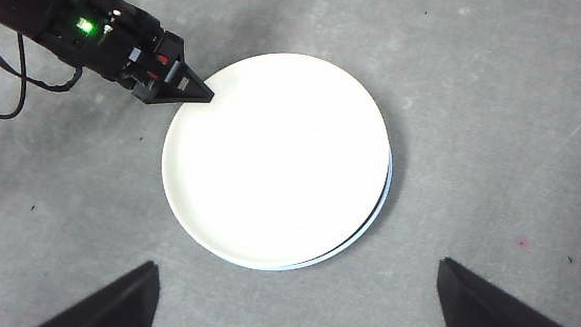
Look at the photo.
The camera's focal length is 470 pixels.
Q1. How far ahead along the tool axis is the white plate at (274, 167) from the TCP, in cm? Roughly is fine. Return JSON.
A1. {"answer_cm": 31}

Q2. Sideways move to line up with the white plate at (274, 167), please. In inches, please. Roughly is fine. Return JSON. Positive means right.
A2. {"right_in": -1}

